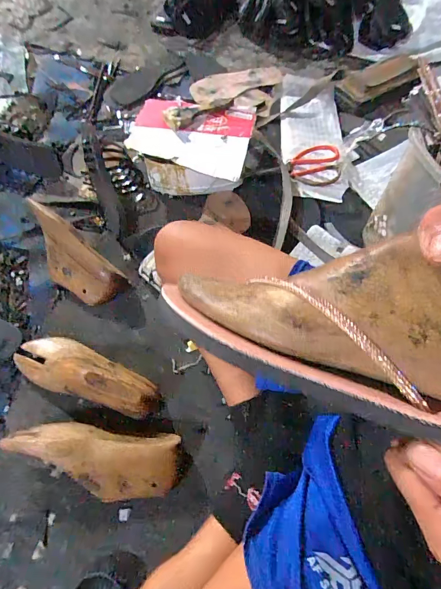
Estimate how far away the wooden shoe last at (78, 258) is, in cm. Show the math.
Edge pixels: (27, 199), (124, 289)
Actual size ≈ 23.0 cm
Size in the image = √((124 − 27)² + (289 − 199)²) = 132 px
Focal length ≈ 340 px
Distance = focal length × actual size / size in the image = 340 × 23.0 / 132 = 59.2 cm
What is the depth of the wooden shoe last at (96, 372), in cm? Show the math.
Edge pixels: (17, 351), (160, 399)
Actual size ≈ 22.4 cm
Size in the image = √((160 − 17)² + (399 − 351)²) = 151 px
Distance = focal length × actual size / size in the image = 340 × 22.4 / 151 = 50.4 cm
